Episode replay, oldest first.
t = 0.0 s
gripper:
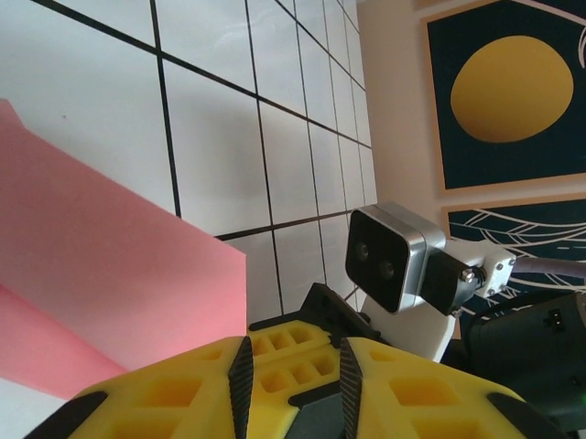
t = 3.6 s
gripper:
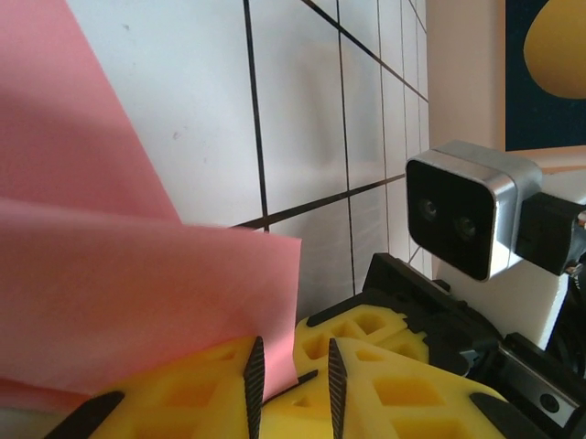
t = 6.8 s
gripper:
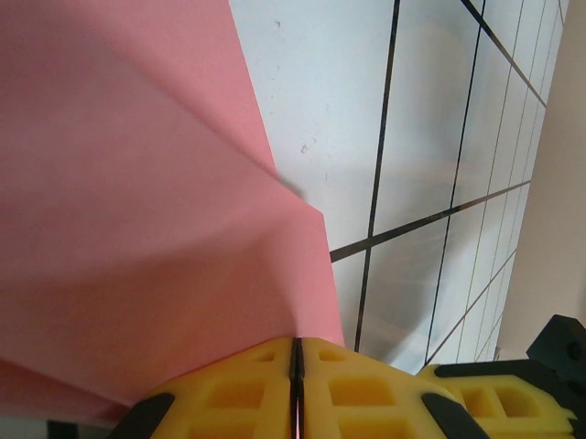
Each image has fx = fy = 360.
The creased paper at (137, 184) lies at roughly 5.5 centimetres from the camera.
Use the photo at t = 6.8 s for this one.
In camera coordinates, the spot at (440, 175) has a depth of 17.9 centimetres.
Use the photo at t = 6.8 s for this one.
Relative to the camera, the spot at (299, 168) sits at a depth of 9.0 centimetres.
